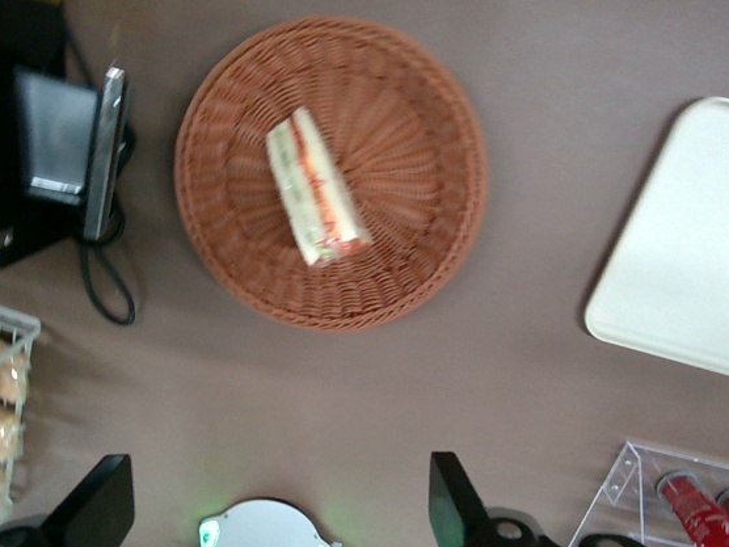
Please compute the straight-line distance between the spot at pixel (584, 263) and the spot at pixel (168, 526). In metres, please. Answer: It's about 0.653 m.
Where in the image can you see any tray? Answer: (699, 244)
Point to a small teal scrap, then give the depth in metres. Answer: I don't see any small teal scrap in this image.
